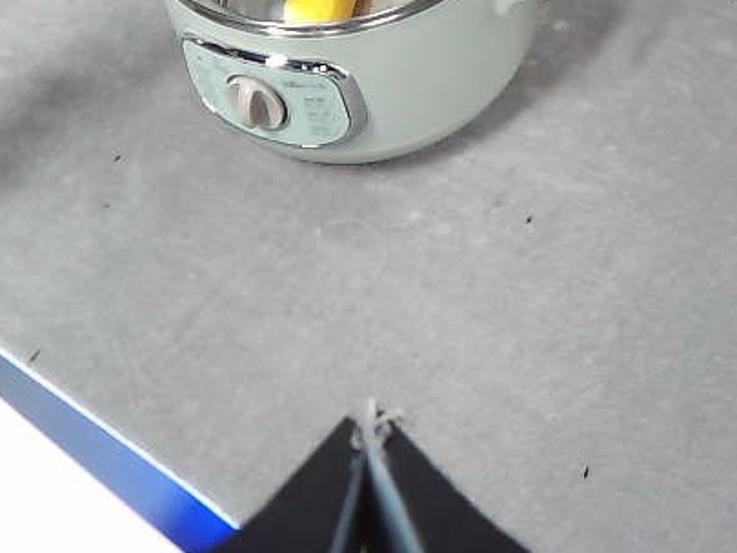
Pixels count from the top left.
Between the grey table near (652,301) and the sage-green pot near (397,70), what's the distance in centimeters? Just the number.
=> 20.2
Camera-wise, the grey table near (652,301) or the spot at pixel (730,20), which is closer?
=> grey table near (652,301)
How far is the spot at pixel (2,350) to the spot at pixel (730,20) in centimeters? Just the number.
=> 53.9
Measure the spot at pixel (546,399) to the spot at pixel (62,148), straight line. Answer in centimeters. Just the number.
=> 38.9
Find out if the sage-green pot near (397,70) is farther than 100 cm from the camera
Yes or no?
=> no
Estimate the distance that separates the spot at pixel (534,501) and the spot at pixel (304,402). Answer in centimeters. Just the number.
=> 14.2
